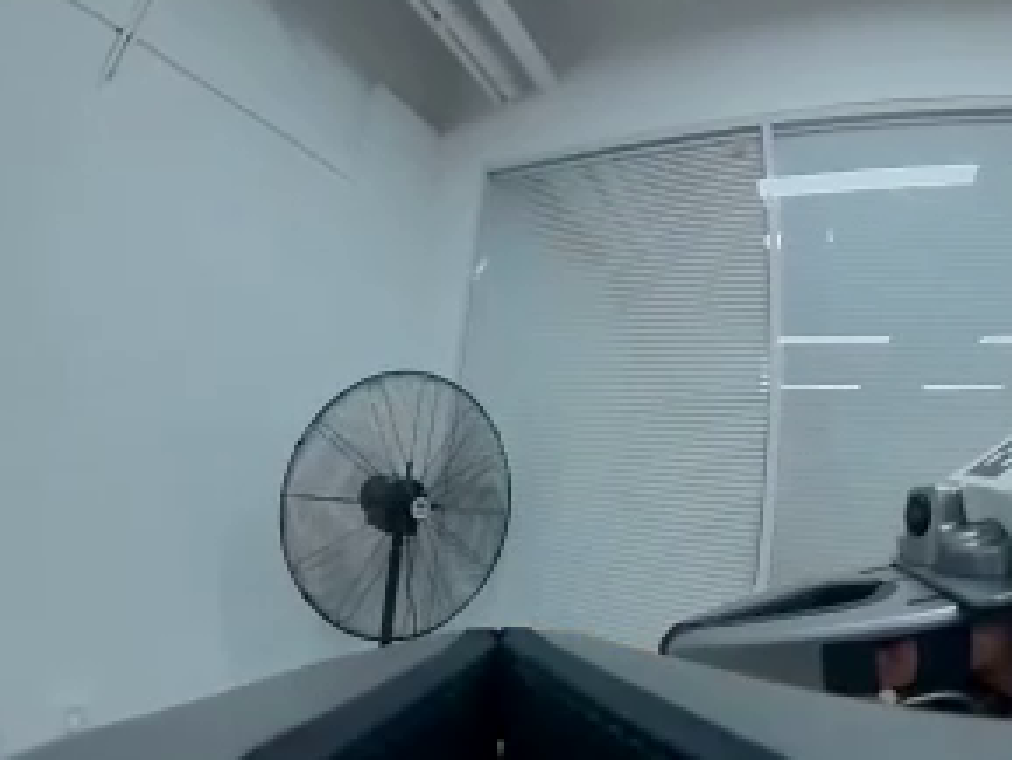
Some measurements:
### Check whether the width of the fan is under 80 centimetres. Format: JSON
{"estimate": true}

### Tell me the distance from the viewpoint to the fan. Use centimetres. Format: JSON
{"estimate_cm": 158}

